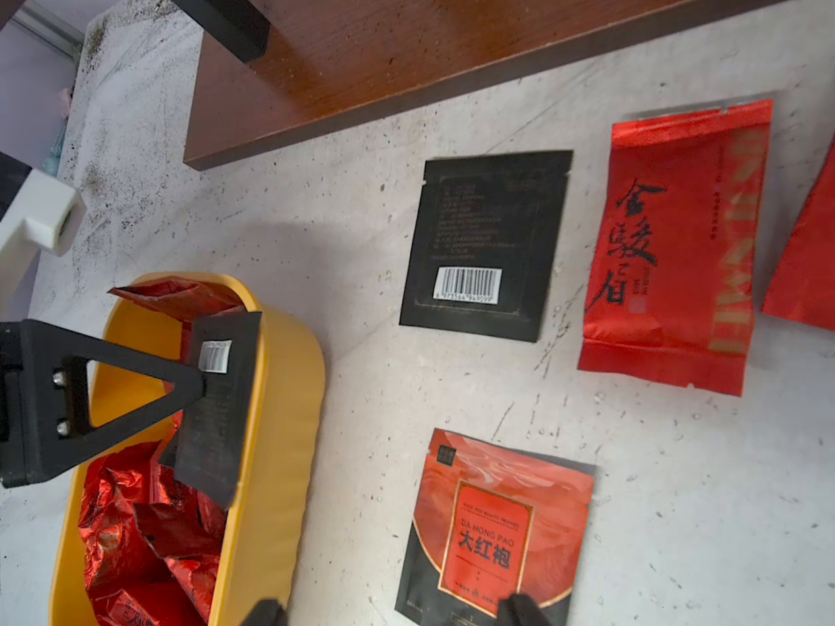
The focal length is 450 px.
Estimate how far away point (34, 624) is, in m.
0.440
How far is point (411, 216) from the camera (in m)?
0.264
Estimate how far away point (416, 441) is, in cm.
24.2
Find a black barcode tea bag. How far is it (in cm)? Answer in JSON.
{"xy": [219, 400], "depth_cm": 23.4}
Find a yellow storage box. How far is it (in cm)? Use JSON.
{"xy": [283, 457], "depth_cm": 24.0}
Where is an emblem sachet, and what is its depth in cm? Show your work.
Location: (499, 535)
Endpoints: (409, 533), (575, 570)
Apparent span = sqrt((575 - 409)^2 + (570 - 533)^2) = 170 px
True span ≈ 7.9 cm
Depth = focal length * true span / apparent span = 450 * 7.9 / 170 = 20.9 cm
